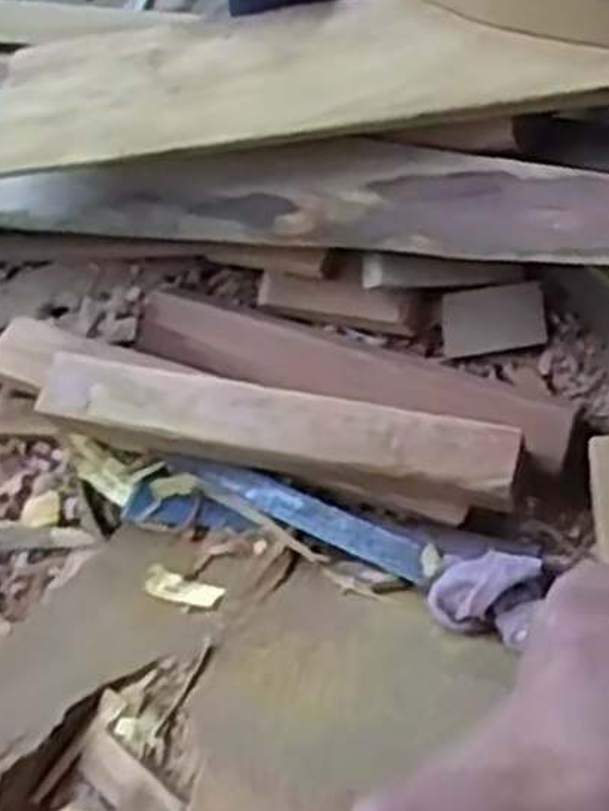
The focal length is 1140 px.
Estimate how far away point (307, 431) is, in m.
0.66
